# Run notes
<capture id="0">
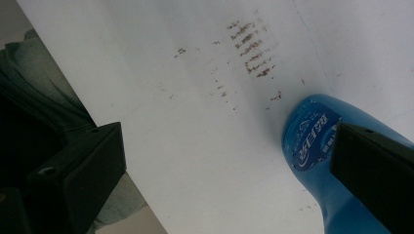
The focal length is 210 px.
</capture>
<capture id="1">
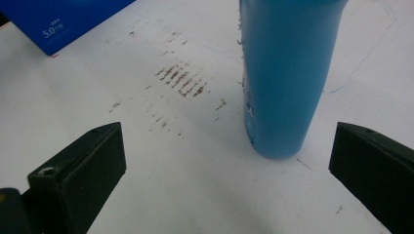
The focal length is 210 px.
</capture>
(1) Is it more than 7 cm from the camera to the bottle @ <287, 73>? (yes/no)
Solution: Yes
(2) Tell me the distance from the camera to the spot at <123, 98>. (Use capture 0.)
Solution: I'd estimate 28.7 cm.
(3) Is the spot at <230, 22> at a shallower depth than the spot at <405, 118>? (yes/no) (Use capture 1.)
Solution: No
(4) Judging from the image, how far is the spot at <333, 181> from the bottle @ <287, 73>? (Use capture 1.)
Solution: 10.8 cm or so.
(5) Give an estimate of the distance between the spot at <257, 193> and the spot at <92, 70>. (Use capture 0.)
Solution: About 28.2 cm apart.
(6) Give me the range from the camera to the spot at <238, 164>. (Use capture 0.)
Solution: That's 29.0 cm.
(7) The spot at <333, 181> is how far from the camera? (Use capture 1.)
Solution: It's 16.5 cm away.
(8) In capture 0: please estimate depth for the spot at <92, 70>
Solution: 28.2 cm, roughly.
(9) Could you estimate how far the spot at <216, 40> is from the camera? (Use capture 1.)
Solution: Around 28.6 cm.
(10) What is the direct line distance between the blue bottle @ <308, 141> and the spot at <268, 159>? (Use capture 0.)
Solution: Best guess: 9.3 cm.
